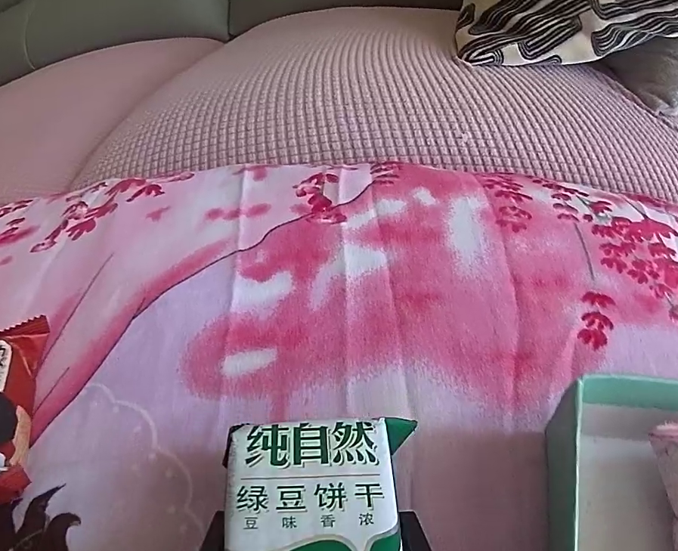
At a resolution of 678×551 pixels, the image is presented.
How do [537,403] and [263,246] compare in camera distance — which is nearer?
[537,403]

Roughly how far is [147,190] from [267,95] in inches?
5.61

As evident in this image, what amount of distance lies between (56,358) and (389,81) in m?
0.300

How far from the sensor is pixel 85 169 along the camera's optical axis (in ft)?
1.189

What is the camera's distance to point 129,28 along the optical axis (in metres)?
0.716

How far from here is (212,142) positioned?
0.318 m

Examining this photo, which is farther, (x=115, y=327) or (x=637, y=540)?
(x=115, y=327)

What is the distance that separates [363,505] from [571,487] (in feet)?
0.173

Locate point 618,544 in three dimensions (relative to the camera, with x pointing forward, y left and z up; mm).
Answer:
(102, -86, -72)

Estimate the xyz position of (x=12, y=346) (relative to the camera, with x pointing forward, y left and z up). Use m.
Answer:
(0.152, 0.130, -0.020)

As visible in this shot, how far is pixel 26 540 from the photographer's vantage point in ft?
0.368

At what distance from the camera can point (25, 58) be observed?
2.361 feet

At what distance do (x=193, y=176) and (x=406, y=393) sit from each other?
7.54 inches

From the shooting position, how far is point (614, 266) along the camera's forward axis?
0.189 metres

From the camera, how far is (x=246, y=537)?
8.6cm

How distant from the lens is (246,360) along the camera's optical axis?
162 mm

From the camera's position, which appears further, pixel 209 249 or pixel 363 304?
pixel 209 249
